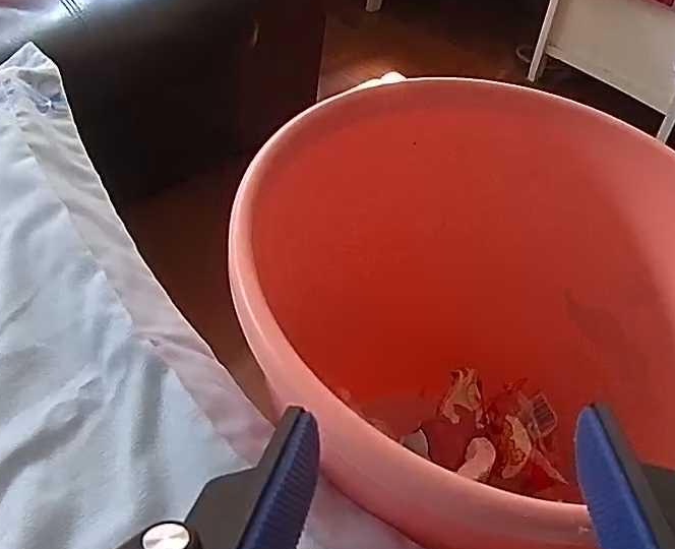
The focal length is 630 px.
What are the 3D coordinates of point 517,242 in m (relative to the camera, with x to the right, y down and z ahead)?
(0.097, -0.017, 0.328)

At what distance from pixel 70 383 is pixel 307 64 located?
0.945m

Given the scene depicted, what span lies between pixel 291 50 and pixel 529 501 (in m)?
0.974

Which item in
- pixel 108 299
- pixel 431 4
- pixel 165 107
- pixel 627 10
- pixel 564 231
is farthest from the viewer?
pixel 431 4

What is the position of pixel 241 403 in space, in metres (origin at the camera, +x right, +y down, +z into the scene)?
(-0.032, 0.042, 0.202)

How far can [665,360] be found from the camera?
28.6cm

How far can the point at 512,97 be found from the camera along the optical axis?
0.289 m

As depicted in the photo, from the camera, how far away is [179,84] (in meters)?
0.874

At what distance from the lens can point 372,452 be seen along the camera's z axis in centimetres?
14.9

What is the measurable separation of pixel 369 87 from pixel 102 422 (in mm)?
176

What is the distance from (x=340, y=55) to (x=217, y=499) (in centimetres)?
144.3

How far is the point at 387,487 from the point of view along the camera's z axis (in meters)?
0.154

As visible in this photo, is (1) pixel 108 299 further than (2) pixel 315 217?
No

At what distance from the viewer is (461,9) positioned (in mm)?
1738

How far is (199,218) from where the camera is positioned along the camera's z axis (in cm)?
97.7

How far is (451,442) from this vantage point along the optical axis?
14.17 inches

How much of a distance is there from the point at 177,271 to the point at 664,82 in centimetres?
108.3

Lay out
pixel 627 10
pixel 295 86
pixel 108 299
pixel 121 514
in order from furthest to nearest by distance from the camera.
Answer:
pixel 627 10 → pixel 295 86 → pixel 108 299 → pixel 121 514

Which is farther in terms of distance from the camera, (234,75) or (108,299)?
(234,75)

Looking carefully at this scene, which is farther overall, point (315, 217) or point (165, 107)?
point (165, 107)

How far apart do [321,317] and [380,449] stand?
145 mm

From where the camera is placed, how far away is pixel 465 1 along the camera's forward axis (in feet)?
5.906

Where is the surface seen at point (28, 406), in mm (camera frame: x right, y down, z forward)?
(-107, 44, 194)
